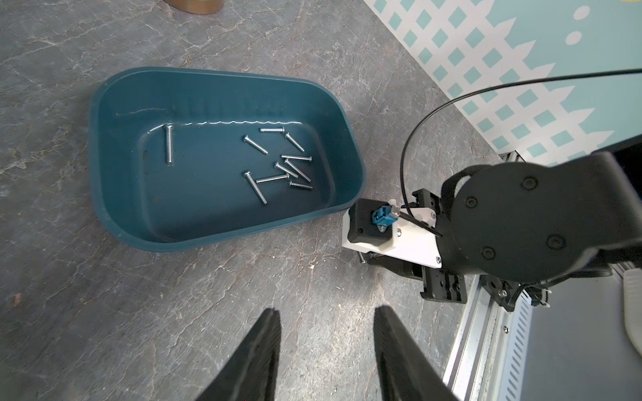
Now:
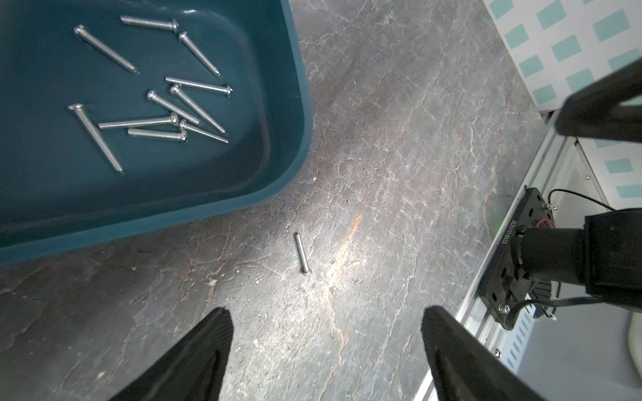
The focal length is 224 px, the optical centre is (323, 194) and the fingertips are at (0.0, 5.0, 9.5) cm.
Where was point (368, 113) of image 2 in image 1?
[383, 165]
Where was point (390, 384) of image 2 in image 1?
[428, 345]
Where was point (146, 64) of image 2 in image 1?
[271, 149]
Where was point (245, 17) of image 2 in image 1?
[315, 122]
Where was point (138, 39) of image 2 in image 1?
[266, 138]
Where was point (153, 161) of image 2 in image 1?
[279, 198]
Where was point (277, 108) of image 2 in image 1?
[337, 166]
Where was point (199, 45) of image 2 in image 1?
[294, 138]
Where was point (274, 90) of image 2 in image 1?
[335, 156]
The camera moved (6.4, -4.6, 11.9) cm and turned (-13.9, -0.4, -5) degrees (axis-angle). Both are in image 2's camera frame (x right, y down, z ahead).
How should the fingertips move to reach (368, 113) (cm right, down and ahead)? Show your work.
In image 1: (383, 165)
Lens distortion: small
Without the rotation = (383, 165) rotated by (13.9, 0.4, 5) degrees = (393, 113)
Parallax in x = 393 - 368 = 25 px
Pixels from centre = 393 - 323 = 70 px
Depth = (focal length · move right - pixels from centre · move ahead) / parallax = (224 · 6.4 - 70 · 11.9) / 25 = (1433.6 - 833) / 25 = 600.6 / 25 = 24.0 cm
Right of the camera ≈ 4.9 cm
Down from the camera ≈ -8.1 cm
From the fingertips = (right, down, depth) - fingertips = (4.9, -8.1, 24.0) - (0.0, 5.0, 9.5) = (4.9, -13.1, 14.5) cm
Between the fingers? no
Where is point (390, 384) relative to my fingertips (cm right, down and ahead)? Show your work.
In image 1: (428, 345)
Lens distortion: small
Without the rotation = (428, 345) rotated by (13.9, 0.4, 5) degrees = (407, 283)
Parallax in y = 283 - 384 = -101 px
Pixels from centre = 283 - 194 = 89 px
Depth = (focal length · move down - pixels from centre · move ahead) / parallax = (224 · (-4.6) - 89 · 11.9) / (-101) = (-1030.4 - 1059.1) / (-101) = -2089.5 / (-101) = 20.7 cm
Right of the camera ≈ 6.2 cm
Down from the camera ≈ 16.5 cm
From the fingertips = (right, down, depth) - fingertips = (6.2, 16.5, 20.7) - (0.0, 5.0, 9.5) = (6.2, 11.5, 11.2) cm
Between the fingers? no
